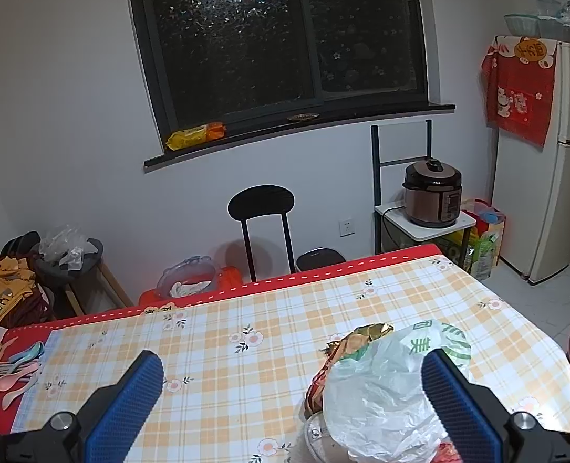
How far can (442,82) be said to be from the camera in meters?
1.475

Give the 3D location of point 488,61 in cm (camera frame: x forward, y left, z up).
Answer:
(135.6, -110.6, 98.3)

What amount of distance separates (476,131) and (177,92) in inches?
64.96

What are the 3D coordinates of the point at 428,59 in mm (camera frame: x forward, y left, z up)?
(1486, -776, 978)

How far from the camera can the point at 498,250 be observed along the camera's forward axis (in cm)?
163.9

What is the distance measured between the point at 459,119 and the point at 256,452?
1863mm

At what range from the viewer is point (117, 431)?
0.071m

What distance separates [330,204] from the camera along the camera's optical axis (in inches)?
63.71

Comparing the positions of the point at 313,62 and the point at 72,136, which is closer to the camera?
the point at 72,136

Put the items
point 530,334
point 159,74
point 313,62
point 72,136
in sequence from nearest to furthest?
1. point 530,334
2. point 72,136
3. point 159,74
4. point 313,62

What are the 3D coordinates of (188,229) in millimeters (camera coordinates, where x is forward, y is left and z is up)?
(1455, 444, 16)

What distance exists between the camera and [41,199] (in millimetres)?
1174

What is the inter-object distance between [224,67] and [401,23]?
3.250ft

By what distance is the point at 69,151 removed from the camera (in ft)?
3.751

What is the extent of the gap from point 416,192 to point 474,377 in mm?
1049

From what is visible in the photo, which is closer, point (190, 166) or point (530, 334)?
point (530, 334)

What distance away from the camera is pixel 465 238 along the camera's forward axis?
147.7 cm

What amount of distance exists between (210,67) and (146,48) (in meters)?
0.305

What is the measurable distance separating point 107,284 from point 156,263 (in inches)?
10.42

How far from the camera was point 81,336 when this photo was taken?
2.190ft

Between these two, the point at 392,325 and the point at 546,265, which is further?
the point at 546,265

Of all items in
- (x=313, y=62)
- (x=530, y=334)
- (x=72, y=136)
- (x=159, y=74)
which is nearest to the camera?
(x=530, y=334)

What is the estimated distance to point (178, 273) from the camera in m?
1.468
